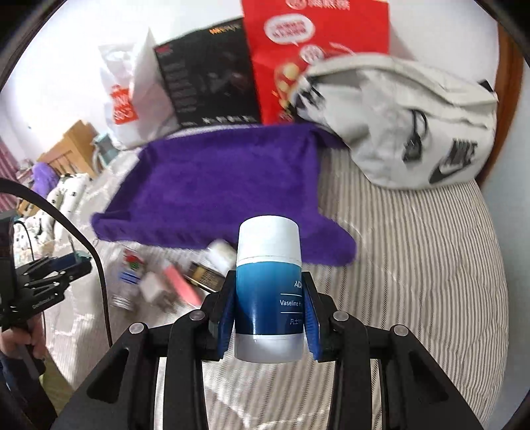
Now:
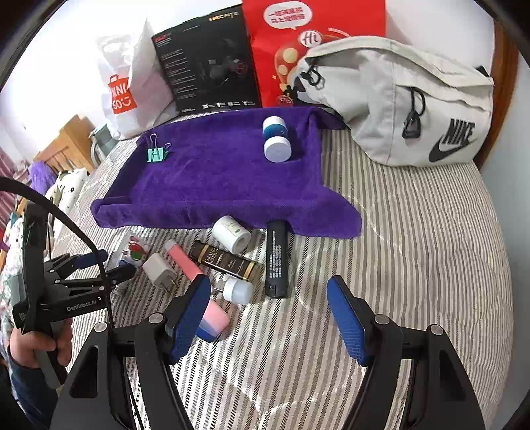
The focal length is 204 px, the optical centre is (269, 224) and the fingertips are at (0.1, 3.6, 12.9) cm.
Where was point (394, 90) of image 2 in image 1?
[396, 112]
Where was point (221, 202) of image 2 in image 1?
[216, 223]
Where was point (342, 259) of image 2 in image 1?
[335, 285]
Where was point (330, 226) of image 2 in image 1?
[323, 253]
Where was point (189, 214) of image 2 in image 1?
[185, 234]
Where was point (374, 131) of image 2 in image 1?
[374, 154]
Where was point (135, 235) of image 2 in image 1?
[132, 250]
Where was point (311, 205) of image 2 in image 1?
[305, 231]
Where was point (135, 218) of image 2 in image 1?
[133, 235]
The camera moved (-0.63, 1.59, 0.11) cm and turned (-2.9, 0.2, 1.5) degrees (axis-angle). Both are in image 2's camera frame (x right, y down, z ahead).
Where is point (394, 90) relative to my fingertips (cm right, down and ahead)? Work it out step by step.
Same point in image 1: (396, 112)
Lens distortion: too large to triangulate
Depth ≈ 16.1 cm
Right of the camera ≈ 14.3 cm
Down from the camera ≈ -15.3 cm
From the fingertips = (right, down, depth) - fingertips = (14.3, -15.3, 16.1) - (0.1, 3.6, 12.9) = (14.2, -18.9, 3.2) cm
Between the fingers? no
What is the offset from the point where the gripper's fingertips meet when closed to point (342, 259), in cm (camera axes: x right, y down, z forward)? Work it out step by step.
Same point in image 1: (335, 285)
Lens distortion: too large to triangulate
Depth ≈ 19.5 cm
Right of the camera ≈ 7.4 cm
Down from the camera ≈ 3.5 cm
From the fingertips = (right, down, depth) - fingertips = (7.4, 3.5, 19.5) - (0.1, 3.6, 12.9) = (7.3, -0.1, 6.6) cm
Between the fingers? no
